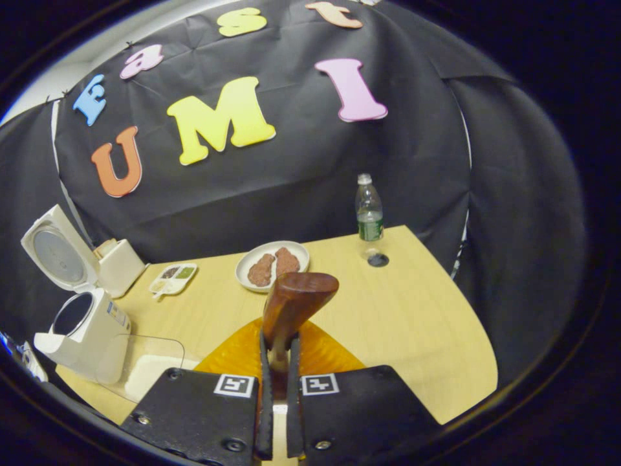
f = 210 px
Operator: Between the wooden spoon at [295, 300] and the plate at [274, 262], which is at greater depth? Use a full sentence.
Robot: From the camera's viewpoint, the farther of the wooden spoon at [295, 300] and the plate at [274, 262] is the plate.
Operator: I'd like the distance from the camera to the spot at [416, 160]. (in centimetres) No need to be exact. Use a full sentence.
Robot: The picture puts the spot at [416, 160] at a depth of 62 centimeters.
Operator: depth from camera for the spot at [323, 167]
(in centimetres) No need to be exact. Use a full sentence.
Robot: In this image, the depth of the spot at [323, 167] is roughly 64 centimeters.
